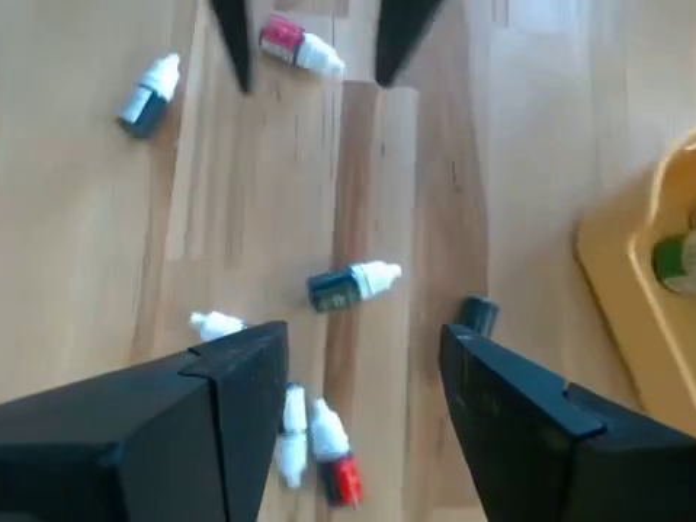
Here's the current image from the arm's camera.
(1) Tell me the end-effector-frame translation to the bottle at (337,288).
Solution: left: 0.4 centimeters / down: 3.9 centimeters / forward: 12.0 centimeters
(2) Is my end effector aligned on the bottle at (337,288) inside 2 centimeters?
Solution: no
